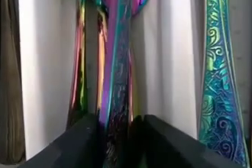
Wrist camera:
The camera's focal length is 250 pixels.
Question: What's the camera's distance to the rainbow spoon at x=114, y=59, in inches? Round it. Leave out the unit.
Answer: 4

